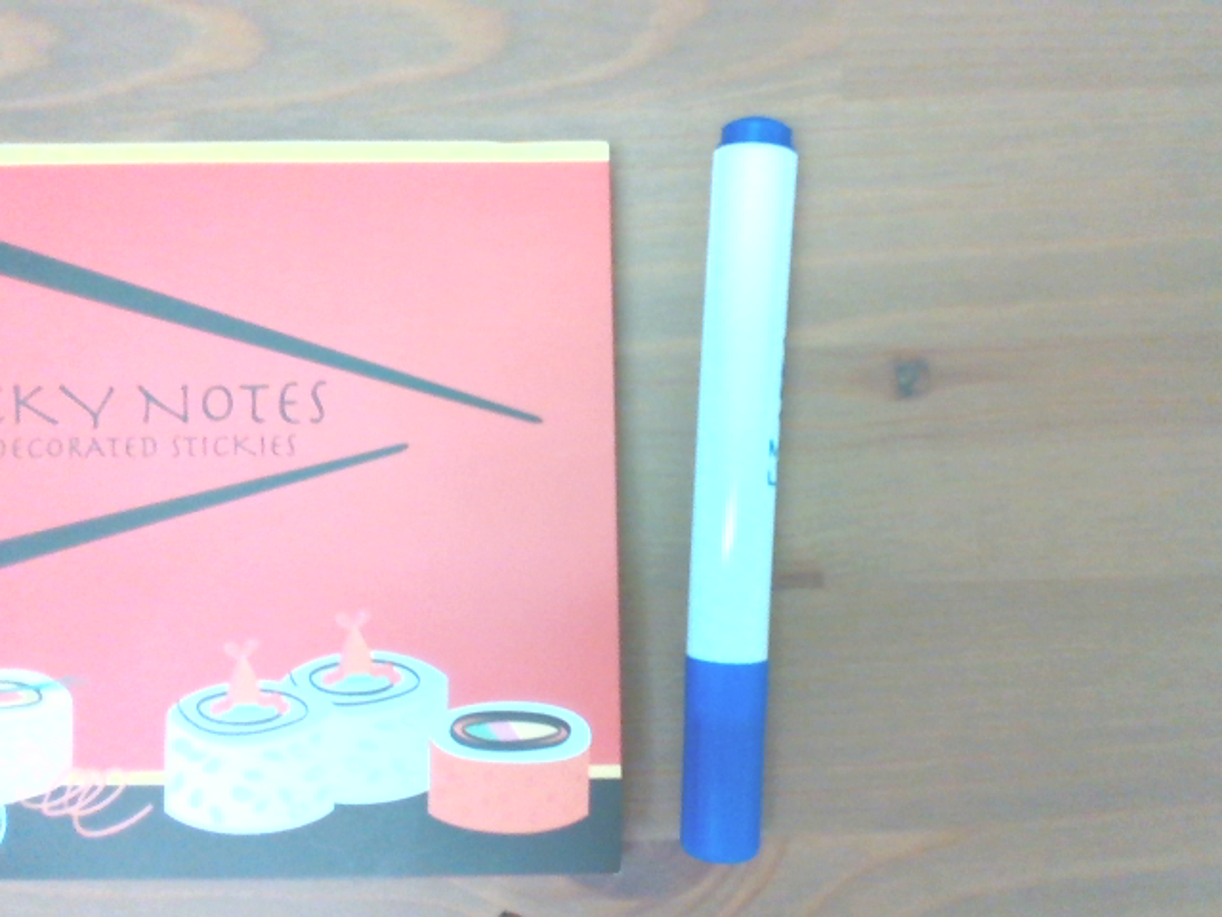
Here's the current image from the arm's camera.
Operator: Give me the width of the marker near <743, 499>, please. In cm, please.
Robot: 1.5 cm.
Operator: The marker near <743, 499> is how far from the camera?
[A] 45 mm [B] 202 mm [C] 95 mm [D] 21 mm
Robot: [B]
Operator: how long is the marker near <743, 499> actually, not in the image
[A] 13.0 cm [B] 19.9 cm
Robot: [A]
